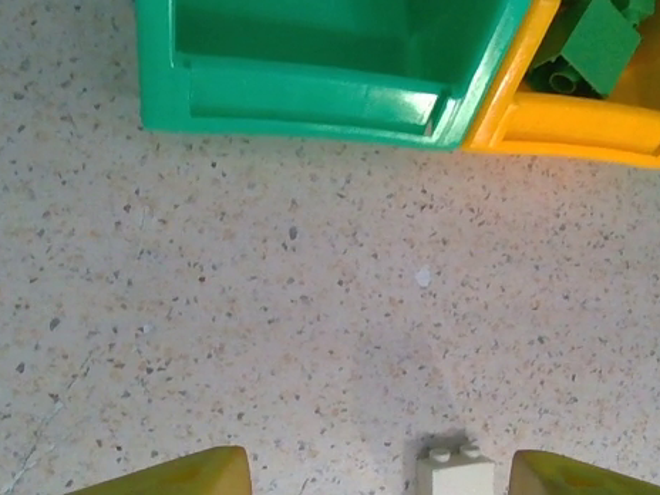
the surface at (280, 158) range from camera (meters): 0.234
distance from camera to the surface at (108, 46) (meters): 0.216
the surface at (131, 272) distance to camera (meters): 0.215
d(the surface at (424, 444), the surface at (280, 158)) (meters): 0.143
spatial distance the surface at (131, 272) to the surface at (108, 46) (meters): 0.085
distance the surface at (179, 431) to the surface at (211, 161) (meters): 0.107
